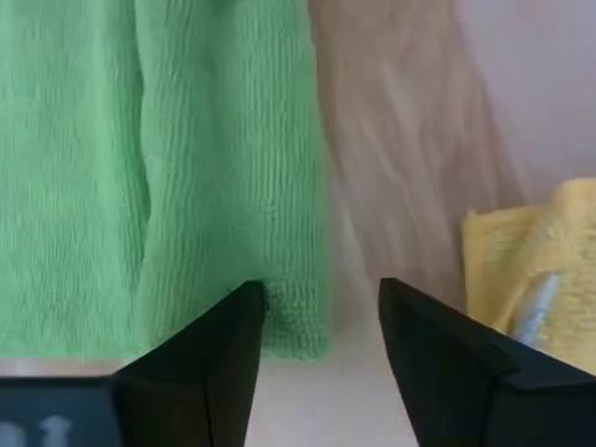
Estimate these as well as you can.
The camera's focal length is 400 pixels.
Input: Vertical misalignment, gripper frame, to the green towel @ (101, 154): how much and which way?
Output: 3.5 centimeters up.
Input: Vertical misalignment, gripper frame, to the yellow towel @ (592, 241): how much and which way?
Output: 1.7 centimeters up.
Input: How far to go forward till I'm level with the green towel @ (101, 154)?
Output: 2.6 centimeters.
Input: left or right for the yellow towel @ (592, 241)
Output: Right.
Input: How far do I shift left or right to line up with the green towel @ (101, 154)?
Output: 6.5 centimeters to the left.
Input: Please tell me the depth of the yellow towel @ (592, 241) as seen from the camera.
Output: 10.3 centimeters.
